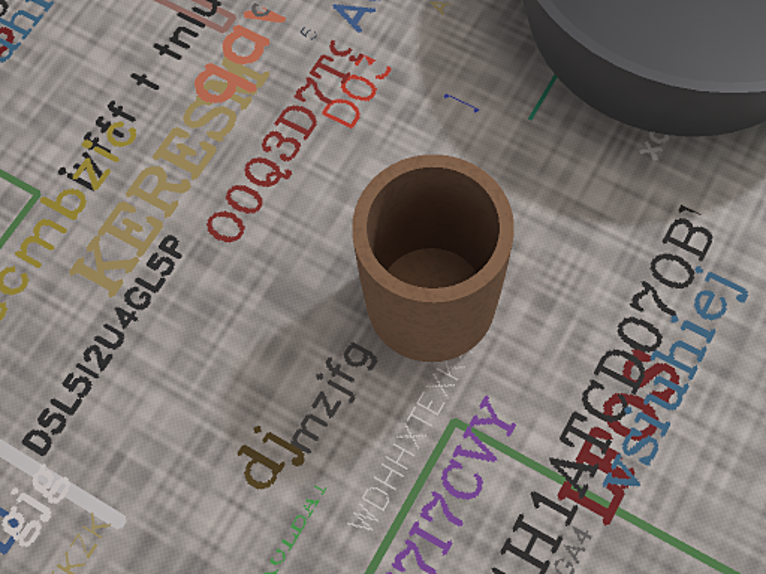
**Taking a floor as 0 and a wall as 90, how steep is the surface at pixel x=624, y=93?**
around 77 deg

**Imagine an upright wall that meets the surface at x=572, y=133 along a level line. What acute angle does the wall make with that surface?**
around 90 deg

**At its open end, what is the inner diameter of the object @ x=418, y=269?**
around 3.2 centimeters

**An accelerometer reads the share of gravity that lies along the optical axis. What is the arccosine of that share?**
around 21 deg

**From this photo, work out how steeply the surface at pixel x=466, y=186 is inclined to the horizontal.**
around 89 deg

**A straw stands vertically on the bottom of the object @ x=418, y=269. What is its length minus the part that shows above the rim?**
around 4.9 centimeters

